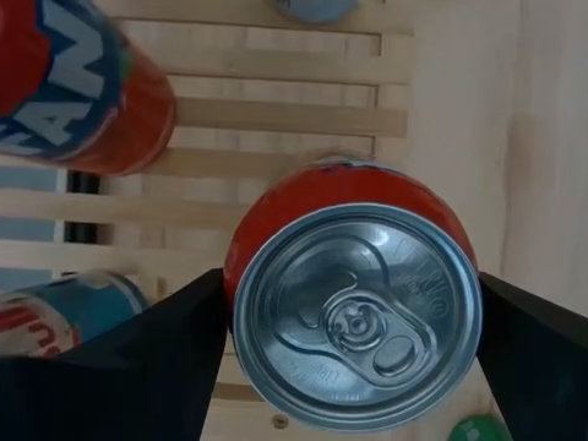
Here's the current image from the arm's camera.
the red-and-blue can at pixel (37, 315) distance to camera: 140 mm
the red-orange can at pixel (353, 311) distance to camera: 86 mm
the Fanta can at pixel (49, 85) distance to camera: 117 mm
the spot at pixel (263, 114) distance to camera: 209 mm
